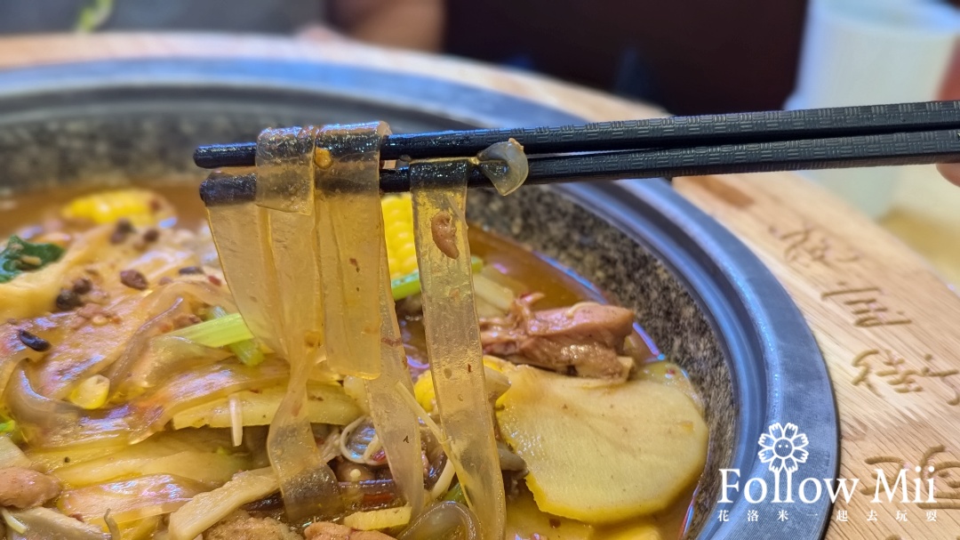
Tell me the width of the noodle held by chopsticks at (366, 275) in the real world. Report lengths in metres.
Looks like 0.016 metres.
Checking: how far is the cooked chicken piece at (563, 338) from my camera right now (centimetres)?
29.4 centimetres.
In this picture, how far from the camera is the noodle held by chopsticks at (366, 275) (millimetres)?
The depth is 239 millimetres.
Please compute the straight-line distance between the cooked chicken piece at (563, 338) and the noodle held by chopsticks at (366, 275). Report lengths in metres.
0.079 metres or so.
